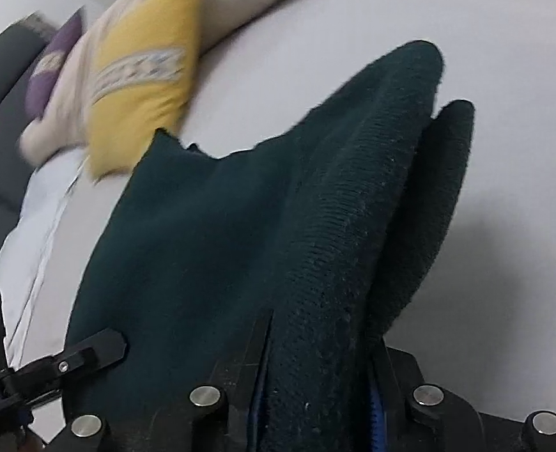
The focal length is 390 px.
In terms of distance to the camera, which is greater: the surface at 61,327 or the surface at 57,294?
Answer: the surface at 57,294
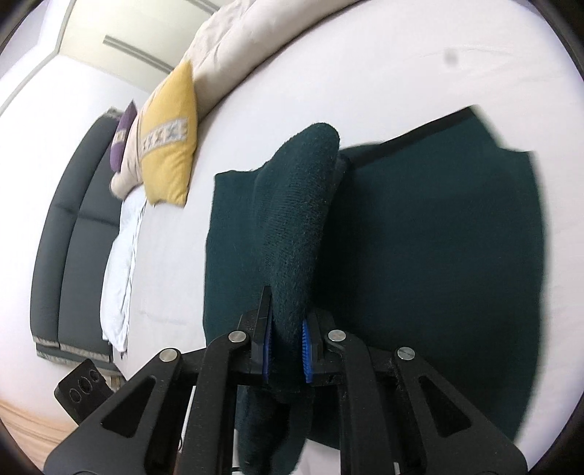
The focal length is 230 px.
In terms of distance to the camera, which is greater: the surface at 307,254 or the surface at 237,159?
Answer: the surface at 237,159
